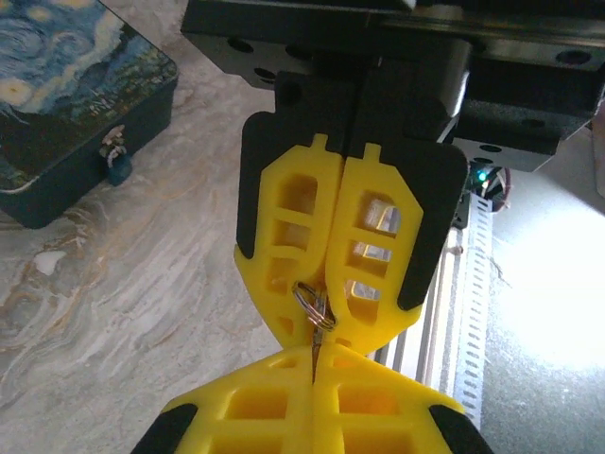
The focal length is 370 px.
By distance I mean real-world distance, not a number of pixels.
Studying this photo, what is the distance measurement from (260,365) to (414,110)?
0.063 meters

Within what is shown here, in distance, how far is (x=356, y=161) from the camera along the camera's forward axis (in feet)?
0.276

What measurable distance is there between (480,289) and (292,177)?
448 mm

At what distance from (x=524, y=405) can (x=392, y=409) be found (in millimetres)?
472

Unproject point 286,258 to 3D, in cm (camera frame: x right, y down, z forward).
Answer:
(-0.5, 0.8, 9.9)

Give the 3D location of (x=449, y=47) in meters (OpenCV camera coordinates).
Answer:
(0.029, -0.037, 0.076)

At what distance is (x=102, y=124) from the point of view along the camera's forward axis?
0.278 metres

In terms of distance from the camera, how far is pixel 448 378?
0.402 metres

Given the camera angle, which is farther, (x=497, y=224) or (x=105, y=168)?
(x=497, y=224)

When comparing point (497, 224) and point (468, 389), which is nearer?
point (468, 389)

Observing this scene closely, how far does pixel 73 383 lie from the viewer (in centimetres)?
27.5

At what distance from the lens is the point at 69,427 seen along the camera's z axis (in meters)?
0.265

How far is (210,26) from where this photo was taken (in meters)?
0.091

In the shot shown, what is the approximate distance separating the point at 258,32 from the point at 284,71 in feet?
0.034

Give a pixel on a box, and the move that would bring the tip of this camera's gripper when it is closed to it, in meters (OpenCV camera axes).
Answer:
(66, 85), offset (-0.184, -0.143, 0.185)

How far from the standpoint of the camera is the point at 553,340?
48.8 centimetres

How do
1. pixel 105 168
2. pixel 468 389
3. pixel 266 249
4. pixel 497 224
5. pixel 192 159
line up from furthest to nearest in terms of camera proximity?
pixel 497 224 > pixel 468 389 > pixel 192 159 > pixel 105 168 > pixel 266 249

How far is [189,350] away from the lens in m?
0.314
